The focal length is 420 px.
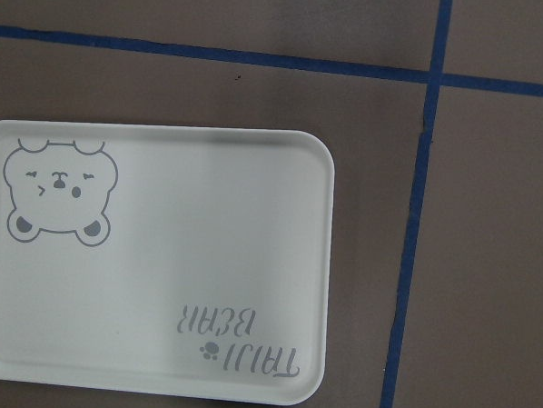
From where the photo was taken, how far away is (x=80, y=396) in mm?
364

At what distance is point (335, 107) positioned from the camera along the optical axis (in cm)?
34.7

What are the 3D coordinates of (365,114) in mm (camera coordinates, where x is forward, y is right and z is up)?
(346, 77, 74)

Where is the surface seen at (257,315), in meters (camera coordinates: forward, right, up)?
(0.353, -0.012, -0.094)

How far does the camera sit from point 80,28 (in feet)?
1.175

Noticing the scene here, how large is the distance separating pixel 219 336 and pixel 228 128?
0.575 feet

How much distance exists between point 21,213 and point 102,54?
0.155 meters

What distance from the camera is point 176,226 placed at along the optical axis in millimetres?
356

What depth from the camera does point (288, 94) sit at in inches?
13.75

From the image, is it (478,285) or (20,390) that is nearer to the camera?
(478,285)

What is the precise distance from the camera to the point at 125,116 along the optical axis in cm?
35.7

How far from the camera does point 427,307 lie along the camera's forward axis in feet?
1.135

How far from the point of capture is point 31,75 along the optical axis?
14.23 inches

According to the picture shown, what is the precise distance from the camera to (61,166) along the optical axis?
360 millimetres

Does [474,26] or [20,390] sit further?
[20,390]

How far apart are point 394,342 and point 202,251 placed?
17.6 centimetres

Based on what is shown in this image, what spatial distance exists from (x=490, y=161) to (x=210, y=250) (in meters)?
0.241

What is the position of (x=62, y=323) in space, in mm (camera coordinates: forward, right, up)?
(363, -182, -103)

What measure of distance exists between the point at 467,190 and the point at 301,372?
0.202 m

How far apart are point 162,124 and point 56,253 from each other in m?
0.146
